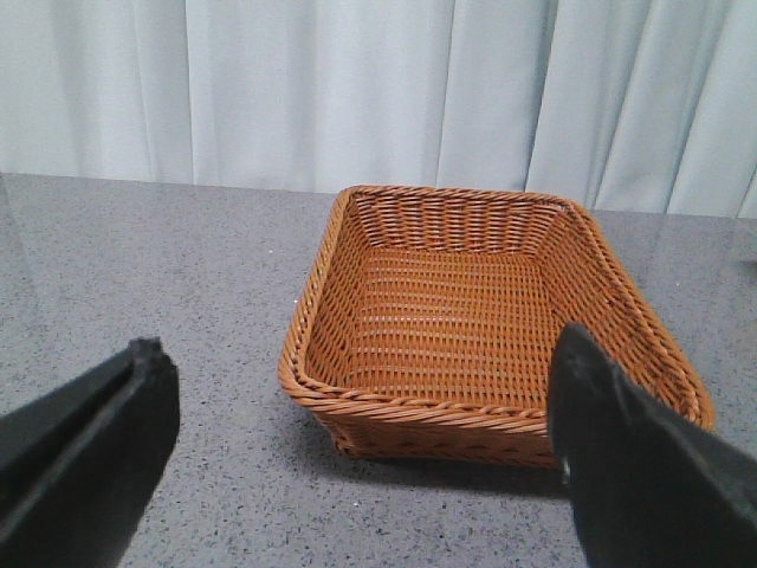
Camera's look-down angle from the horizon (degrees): 29
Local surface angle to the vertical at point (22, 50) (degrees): 1
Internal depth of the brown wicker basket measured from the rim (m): 0.057
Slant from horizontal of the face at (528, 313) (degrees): 1
